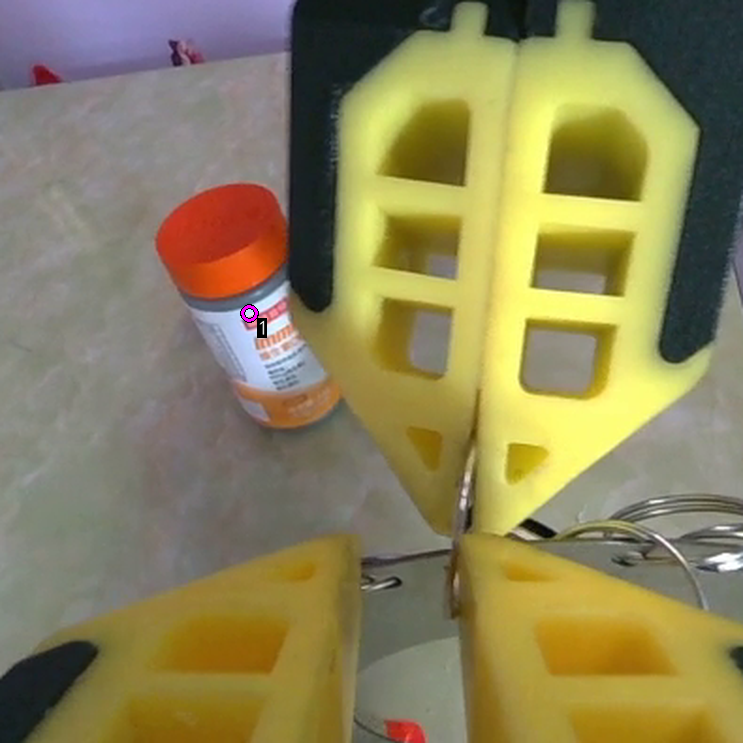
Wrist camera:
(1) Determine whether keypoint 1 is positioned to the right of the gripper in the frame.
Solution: No.
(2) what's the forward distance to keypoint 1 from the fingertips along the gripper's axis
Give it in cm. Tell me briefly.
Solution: Keypoint 1 is 18.2 cm ahead.
